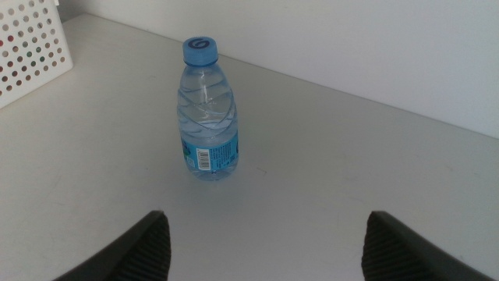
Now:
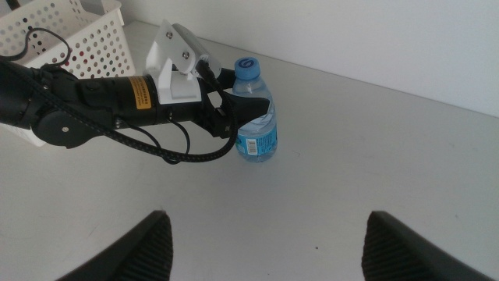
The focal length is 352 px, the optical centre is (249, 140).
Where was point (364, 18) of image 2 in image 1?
[348, 15]
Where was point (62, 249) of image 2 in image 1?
out of view
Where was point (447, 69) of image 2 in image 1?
[443, 81]
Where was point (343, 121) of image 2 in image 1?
[320, 136]
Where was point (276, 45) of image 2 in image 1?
[245, 47]
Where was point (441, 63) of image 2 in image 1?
[436, 73]
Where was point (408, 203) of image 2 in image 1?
hidden
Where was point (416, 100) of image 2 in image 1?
[404, 117]
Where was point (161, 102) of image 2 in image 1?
moved
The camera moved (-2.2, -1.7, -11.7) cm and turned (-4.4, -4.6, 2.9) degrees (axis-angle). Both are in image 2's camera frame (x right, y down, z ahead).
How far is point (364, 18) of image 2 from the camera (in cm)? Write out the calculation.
In image 1: (348, 15)
Lens distortion: small
With the camera's turn undone = (348, 15) rotated by (4.4, 4.6, -2.9) degrees = (375, -26)
Disparity in y = -26 - 18 = -44 px
Pixels from centre = -26 - 140 = -166 px
Depth = (focal length * move down - pixels from centre * move ahead) / disparity = (352 * (-1.7) - (-166) * (-11.7)) / (-44) = (-598.4 - 1942.2) / (-44) = -2540.6 / (-44) = 57.7 cm
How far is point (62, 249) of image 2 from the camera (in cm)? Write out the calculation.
In image 1: out of view, so can't triangulate
Depth by eye: about 47.1 cm
